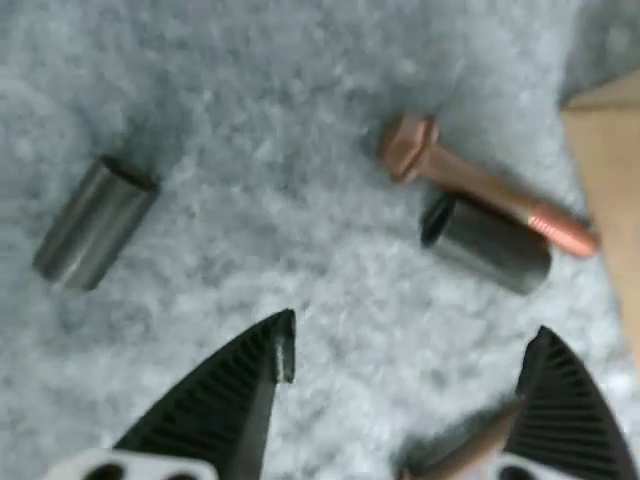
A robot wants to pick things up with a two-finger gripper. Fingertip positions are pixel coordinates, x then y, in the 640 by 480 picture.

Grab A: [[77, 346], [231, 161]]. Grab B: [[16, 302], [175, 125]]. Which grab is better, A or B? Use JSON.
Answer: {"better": "B", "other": "slips"}

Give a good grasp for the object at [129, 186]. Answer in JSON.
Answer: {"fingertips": [[34, 180], [165, 264]]}

